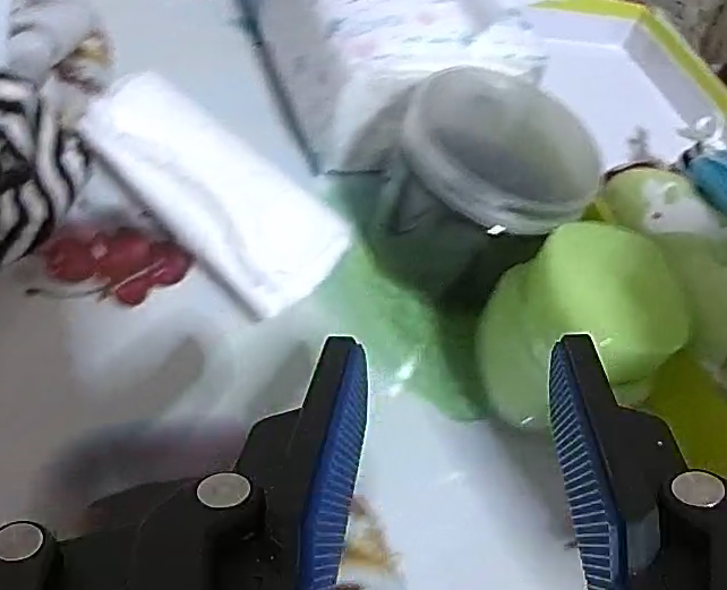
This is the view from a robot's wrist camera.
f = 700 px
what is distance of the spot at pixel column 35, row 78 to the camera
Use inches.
Approximately 8.3 inches.
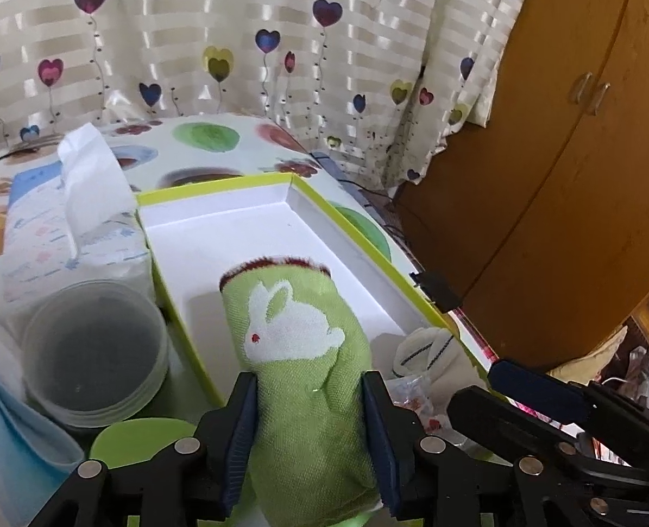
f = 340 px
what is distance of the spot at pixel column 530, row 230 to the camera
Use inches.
Approximately 30.3 inches.
